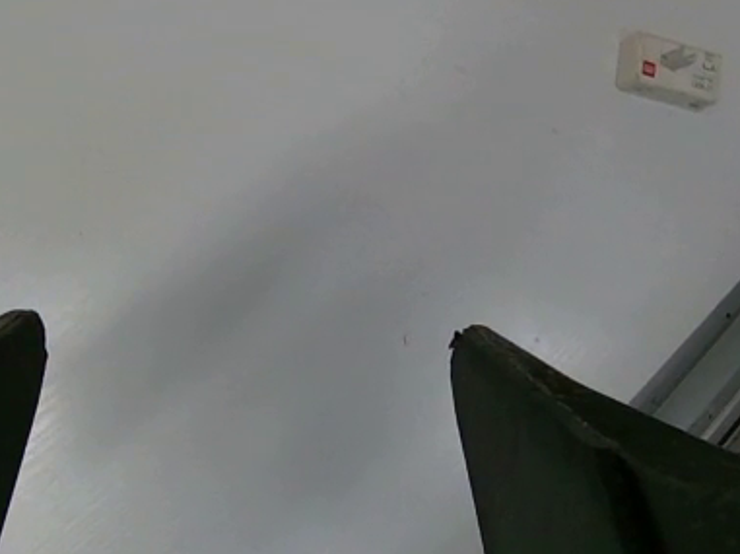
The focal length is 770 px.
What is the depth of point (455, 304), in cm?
39.5
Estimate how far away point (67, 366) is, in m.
0.353
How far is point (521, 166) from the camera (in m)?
0.413
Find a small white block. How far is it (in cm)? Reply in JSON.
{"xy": [659, 69], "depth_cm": 42.3}
